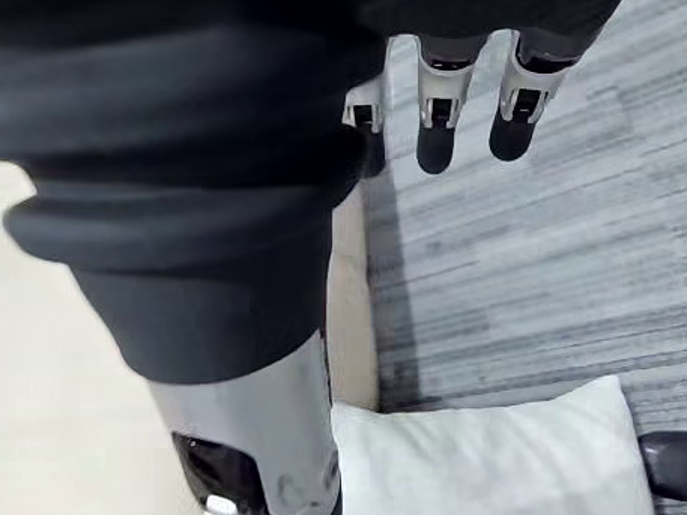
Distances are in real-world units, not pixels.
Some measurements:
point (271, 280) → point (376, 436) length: 40.0 cm
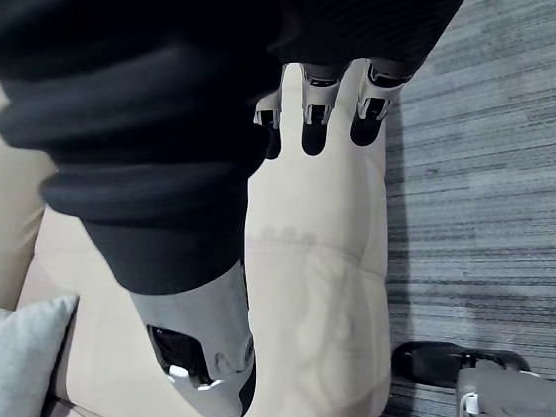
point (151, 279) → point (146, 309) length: 1.1 cm
